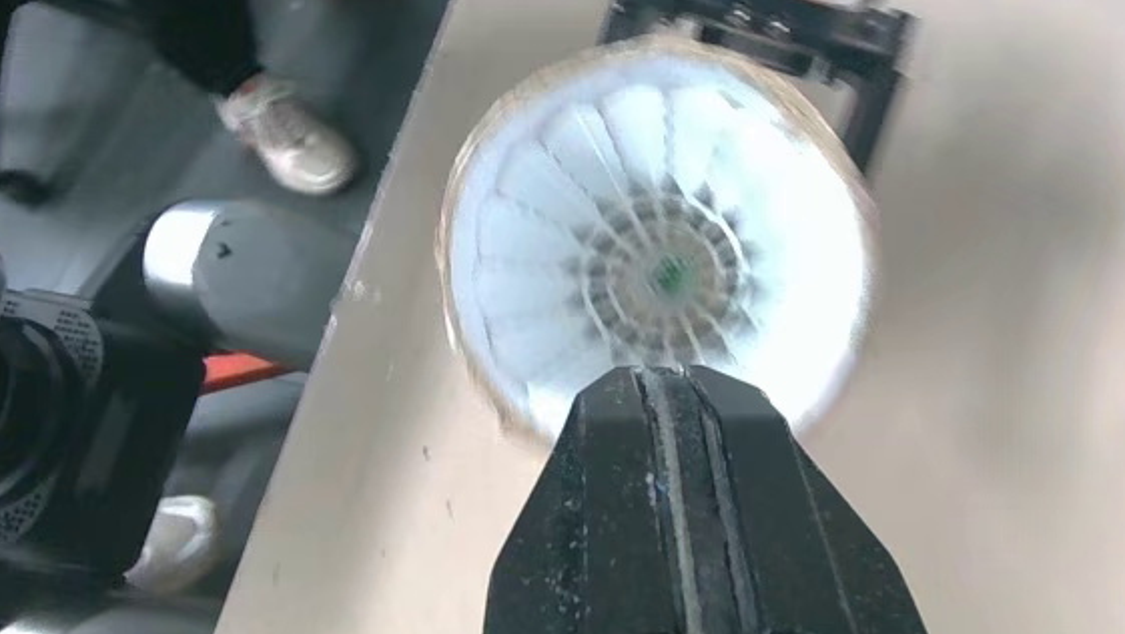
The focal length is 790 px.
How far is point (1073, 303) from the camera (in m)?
0.246
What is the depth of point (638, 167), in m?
0.161
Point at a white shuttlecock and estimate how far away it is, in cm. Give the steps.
Location: (654, 207)
Opposite edges: (439, 248), (873, 224)
Size in pixels = sqrt((873 - 439)^2 + (248 - 224)^2) = 435 px
Physical size ≈ 8.2 cm
Depth = focal length * physical size / size in pixels = 790 * 8.2 / 435 = 14.9 cm
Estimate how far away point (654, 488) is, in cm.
6.7
